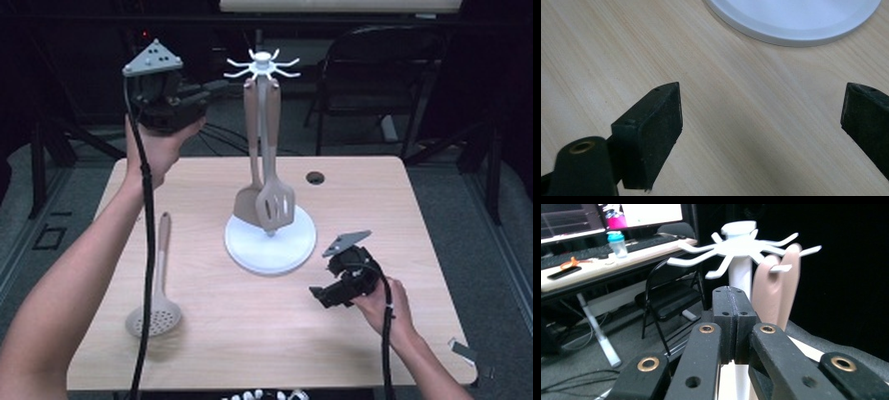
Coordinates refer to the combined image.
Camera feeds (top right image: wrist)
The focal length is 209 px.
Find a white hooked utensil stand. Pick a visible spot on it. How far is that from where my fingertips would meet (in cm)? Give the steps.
Where the fingertips would meet: pixel (760, 92), depth ≈ 11.2 cm
White hooked utensil stand: pixel (790, 4), depth ≈ 20.4 cm
Ahead = object depth − fingertip depth = 20.4 − 11.2 = 9.2 cm
Right of the fingertips ≈ 3.7 cm
Down from the fingertips ≈ -8.1 cm
Distance = √(ahead² + right² + down²) = √(9.2² + 3.7² + (-8.1)²) = 12.8 cm
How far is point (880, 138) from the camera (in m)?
0.077
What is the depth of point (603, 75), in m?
0.179
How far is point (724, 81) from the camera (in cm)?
18.5
